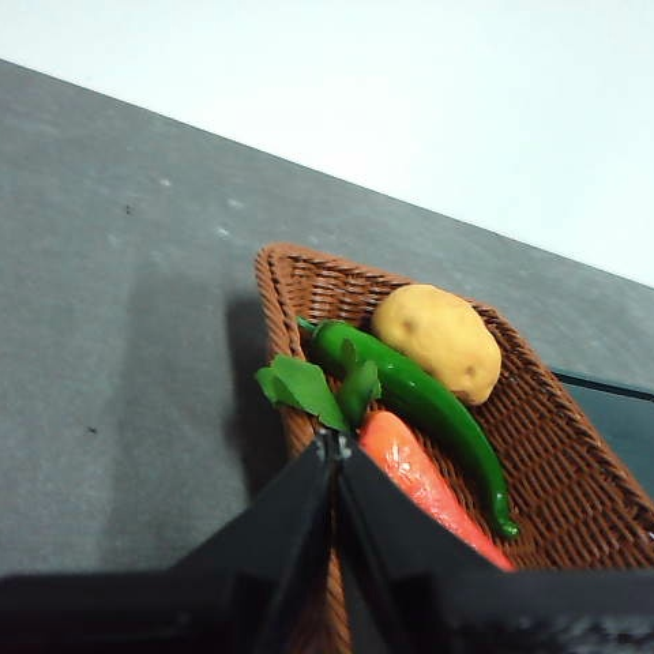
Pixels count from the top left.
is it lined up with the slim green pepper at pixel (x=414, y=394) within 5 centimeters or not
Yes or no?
No
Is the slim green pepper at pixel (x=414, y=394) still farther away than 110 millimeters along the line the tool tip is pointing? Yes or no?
Yes
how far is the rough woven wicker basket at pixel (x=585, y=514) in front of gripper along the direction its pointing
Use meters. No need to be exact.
0.16
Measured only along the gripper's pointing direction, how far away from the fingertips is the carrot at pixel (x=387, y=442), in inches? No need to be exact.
4
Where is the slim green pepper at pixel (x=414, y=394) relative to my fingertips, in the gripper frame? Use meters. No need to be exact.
right by 0.05, down by 0.09, forward by 0.21
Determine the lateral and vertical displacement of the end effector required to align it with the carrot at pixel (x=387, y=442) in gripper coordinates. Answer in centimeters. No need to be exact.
right by 2, down by 6
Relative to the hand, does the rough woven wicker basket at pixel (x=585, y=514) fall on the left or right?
right
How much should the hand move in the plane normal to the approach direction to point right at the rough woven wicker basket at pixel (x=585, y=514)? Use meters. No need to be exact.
right by 0.13, down by 0.13
